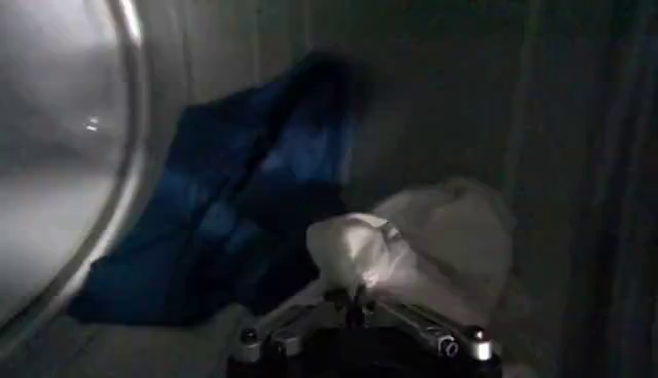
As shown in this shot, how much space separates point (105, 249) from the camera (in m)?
0.344

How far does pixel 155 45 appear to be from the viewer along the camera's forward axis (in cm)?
33.5

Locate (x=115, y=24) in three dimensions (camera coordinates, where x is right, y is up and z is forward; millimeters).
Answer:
(-205, 162, 321)

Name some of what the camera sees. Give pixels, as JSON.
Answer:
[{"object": "white wrinkly garment", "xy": [432, 241]}, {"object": "dark blue garment", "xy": [231, 217]}]

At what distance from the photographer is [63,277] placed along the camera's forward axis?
32.8cm

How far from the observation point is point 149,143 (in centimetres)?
35.7

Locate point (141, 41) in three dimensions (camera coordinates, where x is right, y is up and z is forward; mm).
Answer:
(-187, 151, 334)

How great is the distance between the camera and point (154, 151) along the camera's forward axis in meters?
0.355

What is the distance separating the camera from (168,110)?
35.3 centimetres

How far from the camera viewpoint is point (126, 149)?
360mm

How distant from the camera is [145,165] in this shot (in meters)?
0.357

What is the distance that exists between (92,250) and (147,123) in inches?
5.55
